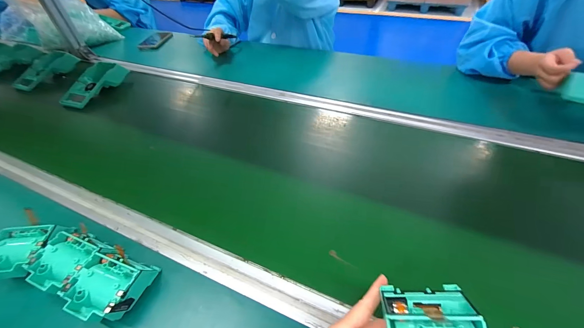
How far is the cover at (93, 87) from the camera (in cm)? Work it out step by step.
Edges: (60, 104), (121, 65)
Physical span ≈ 20.0 cm
Span in pixels = √((121 - 60)² + (104 - 65)²) = 72 px
Focal length ≈ 260 px
Distance from the camera = focal length × physical span / span in pixels = 260 × 20.0 / 72 = 72.2 cm
